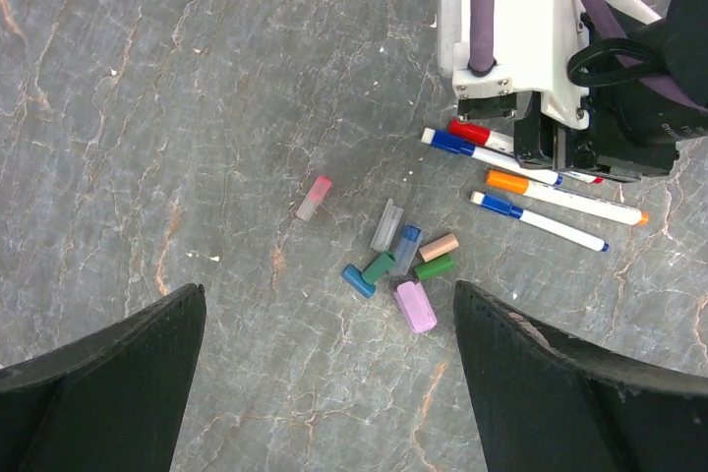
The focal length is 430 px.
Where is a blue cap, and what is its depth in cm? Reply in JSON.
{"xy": [493, 204], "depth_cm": 32.9}
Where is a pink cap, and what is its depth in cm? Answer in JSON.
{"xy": [411, 299], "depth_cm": 34.2}
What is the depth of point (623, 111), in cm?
19.6
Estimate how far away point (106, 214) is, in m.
0.386
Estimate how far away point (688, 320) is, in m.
0.332
